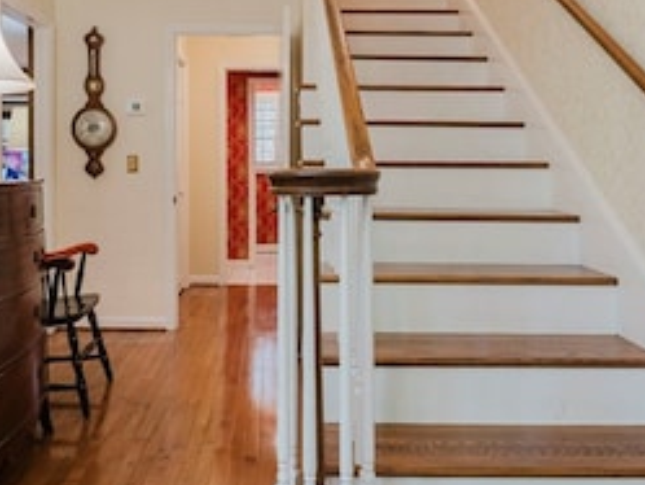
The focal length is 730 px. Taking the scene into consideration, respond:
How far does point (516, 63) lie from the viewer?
10.8 feet

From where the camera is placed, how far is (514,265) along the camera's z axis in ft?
8.96

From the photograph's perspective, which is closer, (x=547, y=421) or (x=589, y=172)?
(x=547, y=421)

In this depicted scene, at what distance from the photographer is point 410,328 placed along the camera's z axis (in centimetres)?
245

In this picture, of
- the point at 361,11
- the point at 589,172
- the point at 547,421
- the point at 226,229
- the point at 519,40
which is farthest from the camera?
the point at 226,229

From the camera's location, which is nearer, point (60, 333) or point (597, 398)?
point (597, 398)

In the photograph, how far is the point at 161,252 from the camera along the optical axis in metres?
4.95

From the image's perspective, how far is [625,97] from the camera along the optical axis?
240 cm

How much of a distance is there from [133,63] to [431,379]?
3478 mm

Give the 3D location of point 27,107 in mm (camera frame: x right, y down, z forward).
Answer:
(-2286, -1049, 5388)

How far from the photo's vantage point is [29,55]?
4.65 metres

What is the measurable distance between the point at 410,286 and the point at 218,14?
3089 mm

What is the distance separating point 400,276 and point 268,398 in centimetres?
138

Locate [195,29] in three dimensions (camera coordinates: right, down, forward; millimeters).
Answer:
(-878, -1468, 4815)

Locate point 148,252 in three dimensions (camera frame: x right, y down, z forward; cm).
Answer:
(-120, 5, 495)

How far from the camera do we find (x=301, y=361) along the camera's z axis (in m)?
1.76

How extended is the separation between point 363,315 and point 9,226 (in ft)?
4.69

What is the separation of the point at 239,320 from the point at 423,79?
256cm

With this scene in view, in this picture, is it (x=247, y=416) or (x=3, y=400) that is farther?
(x=247, y=416)

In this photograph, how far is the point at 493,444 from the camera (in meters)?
2.05

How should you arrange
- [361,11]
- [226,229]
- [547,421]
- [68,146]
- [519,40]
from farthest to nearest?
1. [226,229]
2. [68,146]
3. [361,11]
4. [519,40]
5. [547,421]

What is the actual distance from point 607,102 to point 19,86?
219 cm

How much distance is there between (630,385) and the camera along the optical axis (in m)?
2.21
